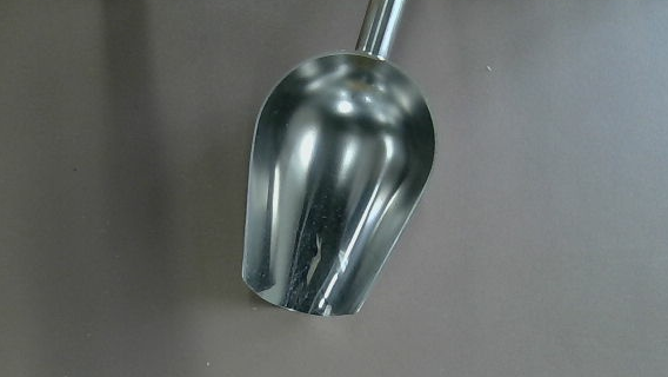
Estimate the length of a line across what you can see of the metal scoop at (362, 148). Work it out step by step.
Actual size: about 9.5 cm
Endpoints: (254, 141), (433, 154)
Apparent size = sqrt((433 - 254)^2 + (154 - 141)^2) = 179 px
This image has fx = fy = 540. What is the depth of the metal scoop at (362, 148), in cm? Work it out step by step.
Distance = focal length * actual size / apparent size = 540 * 9.5 / 179 = 28.7 cm
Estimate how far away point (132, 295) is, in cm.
32.2
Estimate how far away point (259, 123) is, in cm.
28.2
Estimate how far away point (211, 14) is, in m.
0.317
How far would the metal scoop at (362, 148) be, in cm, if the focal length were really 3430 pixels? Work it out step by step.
Distance = focal length * actual size / apparent size = 3430 * 9.5 / 179 = 182.0 cm
